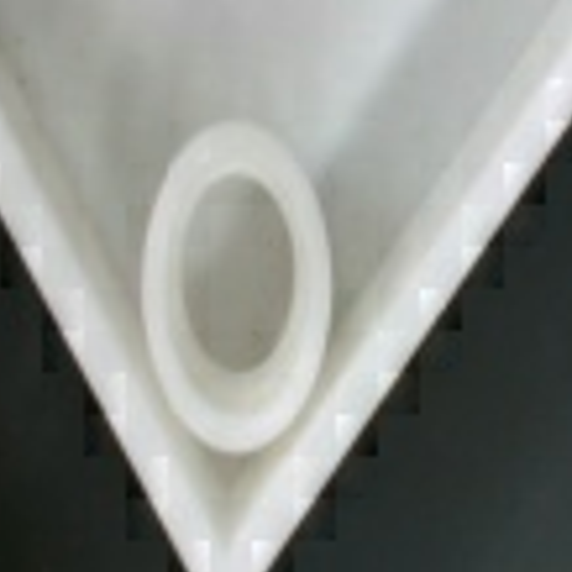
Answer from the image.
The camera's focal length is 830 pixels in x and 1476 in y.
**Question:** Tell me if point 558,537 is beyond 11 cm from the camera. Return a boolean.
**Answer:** true

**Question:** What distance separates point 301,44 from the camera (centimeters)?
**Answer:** 16.9 cm

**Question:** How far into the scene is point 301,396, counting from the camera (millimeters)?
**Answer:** 151 mm

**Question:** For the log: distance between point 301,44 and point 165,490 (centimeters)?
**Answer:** 5.9 cm

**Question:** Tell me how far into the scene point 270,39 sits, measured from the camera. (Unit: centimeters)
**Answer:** 16.9 cm

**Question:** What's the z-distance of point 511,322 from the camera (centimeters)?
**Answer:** 17.6 cm

